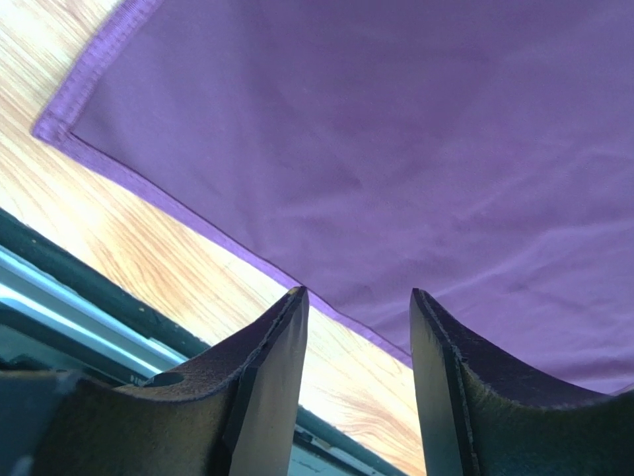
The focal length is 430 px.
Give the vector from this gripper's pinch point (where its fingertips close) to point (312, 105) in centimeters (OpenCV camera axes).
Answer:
(-1.6, -7.3, 2.4)

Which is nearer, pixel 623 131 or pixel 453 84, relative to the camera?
pixel 453 84

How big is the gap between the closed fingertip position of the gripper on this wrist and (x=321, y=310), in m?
0.112

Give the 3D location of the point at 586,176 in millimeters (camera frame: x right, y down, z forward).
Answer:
(139, -32, 208)

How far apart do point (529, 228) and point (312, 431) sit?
25.8 centimetres

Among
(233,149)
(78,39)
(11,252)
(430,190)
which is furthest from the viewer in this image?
(11,252)

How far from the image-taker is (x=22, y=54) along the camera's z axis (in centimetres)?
15.3

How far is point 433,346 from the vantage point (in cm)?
9.4

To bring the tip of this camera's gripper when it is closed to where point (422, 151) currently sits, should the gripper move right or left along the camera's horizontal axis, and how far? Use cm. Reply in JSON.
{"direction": "right", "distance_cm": 3.3}

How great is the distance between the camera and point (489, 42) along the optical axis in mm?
160

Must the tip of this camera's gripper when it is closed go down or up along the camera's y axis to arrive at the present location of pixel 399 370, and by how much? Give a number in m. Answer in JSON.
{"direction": "down", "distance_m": 0.079}

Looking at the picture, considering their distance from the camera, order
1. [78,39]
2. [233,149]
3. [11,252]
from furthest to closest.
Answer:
[11,252], [233,149], [78,39]

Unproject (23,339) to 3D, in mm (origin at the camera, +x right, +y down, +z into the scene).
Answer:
(-151, 53, 236)

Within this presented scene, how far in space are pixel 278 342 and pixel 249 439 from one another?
0.027 metres

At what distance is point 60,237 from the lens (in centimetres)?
20.5

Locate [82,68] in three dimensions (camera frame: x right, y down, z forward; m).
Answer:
(-0.081, -0.059, 0.157)

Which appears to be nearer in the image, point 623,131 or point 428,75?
point 428,75

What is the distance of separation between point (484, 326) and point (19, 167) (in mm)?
273

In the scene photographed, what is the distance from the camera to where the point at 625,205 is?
223 millimetres

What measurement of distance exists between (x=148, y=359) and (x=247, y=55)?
20.2 centimetres

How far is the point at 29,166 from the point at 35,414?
179mm

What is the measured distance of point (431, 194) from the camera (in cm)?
20.7

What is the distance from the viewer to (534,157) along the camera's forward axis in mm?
198

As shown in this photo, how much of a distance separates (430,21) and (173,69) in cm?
9.5

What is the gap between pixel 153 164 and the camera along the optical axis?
184mm

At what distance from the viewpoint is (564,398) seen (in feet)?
0.195

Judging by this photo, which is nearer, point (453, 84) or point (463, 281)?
point (453, 84)
